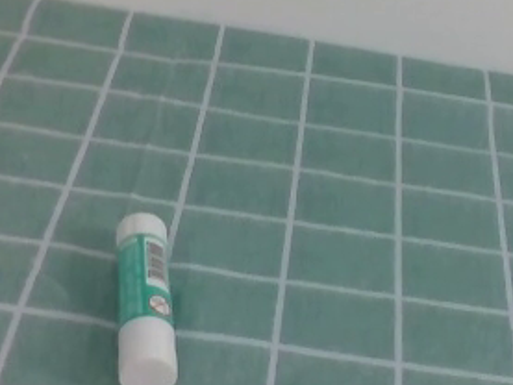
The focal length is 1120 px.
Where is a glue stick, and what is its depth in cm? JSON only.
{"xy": [147, 365], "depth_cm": 40.1}
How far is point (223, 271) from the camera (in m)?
0.473
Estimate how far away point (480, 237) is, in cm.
52.2
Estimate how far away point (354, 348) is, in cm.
45.0
